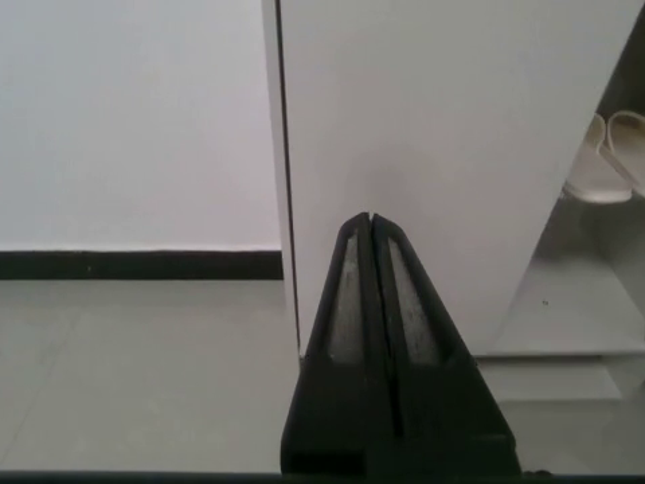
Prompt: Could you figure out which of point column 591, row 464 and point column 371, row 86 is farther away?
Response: Point column 591, row 464.

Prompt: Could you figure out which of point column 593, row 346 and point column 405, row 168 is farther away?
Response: Point column 593, row 346.

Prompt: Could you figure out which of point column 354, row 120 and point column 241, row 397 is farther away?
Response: Point column 241, row 397.

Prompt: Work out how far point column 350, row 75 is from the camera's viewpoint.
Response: 29.4 centimetres.

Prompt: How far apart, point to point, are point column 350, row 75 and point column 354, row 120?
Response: 3.2 centimetres.

